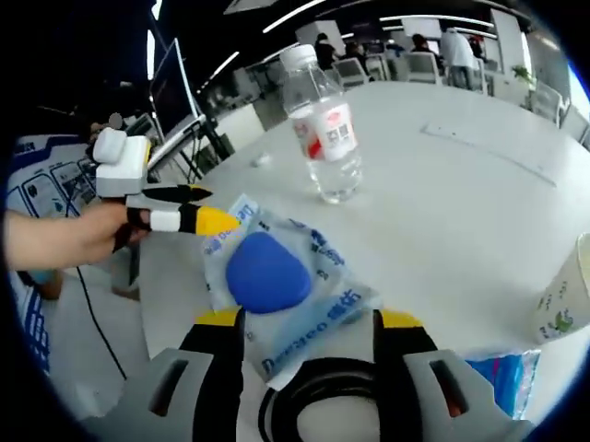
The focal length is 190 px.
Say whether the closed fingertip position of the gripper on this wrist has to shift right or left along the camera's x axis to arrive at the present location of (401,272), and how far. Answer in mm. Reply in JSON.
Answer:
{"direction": "right", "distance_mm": 70}

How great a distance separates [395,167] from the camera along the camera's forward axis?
0.242 metres

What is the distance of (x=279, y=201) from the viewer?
0.894ft

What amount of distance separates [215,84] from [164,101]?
4644 mm

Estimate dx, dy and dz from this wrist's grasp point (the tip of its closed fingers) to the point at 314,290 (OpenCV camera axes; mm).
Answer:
(-4, 0, 28)

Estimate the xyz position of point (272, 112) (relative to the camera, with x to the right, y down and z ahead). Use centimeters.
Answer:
(-83.6, -275.1, 415.3)

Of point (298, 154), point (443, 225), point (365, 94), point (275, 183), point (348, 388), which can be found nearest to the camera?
point (348, 388)

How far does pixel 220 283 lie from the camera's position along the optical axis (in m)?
0.194

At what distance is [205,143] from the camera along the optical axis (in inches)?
60.81

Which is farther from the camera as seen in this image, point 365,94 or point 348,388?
point 365,94

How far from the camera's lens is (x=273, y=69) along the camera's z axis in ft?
11.996

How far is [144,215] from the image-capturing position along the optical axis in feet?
0.447

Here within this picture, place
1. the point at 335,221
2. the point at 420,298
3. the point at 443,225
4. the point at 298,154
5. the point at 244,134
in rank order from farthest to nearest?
the point at 244,134 > the point at 298,154 > the point at 335,221 > the point at 443,225 > the point at 420,298

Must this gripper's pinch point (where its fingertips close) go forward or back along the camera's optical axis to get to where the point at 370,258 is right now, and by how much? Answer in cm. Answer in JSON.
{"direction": "forward", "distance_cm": 4.1}

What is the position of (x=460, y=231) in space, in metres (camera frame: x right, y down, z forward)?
(0.152, 0.007, 0.148)

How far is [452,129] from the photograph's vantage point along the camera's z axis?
27.0 centimetres

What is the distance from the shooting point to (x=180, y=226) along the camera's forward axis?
0.163m

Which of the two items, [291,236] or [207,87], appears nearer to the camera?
[291,236]

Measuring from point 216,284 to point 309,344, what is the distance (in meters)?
0.133

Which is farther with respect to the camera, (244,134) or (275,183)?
(244,134)

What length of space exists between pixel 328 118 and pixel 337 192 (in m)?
0.087

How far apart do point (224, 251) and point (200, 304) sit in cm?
7.6

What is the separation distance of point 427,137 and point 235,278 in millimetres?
367

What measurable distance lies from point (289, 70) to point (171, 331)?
1.029 ft

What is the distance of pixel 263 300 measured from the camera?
16.0 centimetres

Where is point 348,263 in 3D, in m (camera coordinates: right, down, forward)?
(0.039, 0.036, 0.173)

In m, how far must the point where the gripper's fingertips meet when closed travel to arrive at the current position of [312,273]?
0.044
